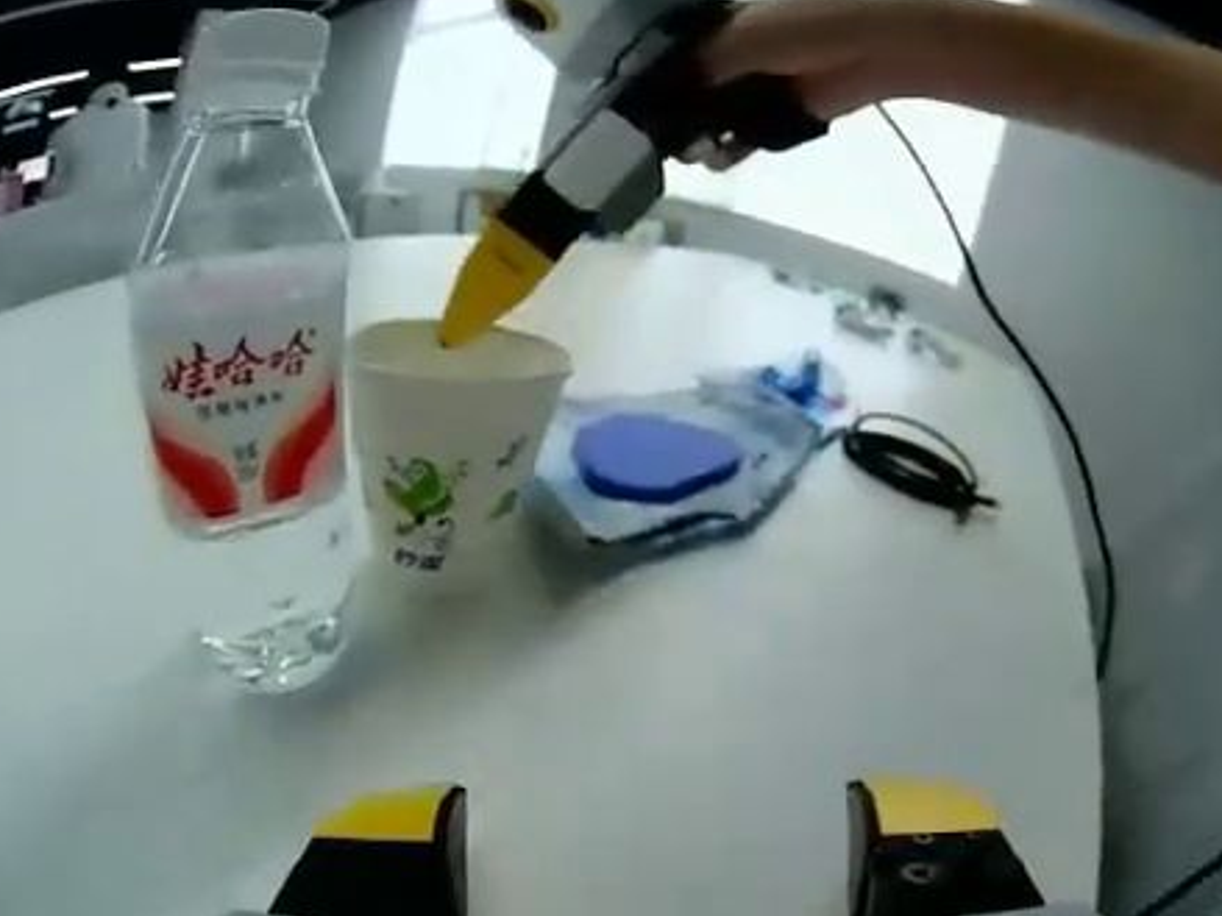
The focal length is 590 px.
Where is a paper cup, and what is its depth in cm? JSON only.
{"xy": [446, 421], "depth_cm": 15.5}
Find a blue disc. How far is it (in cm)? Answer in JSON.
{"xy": [638, 458], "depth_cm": 29.6}
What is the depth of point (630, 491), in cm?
27.1
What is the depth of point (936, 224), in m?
1.92
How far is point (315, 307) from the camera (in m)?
0.10
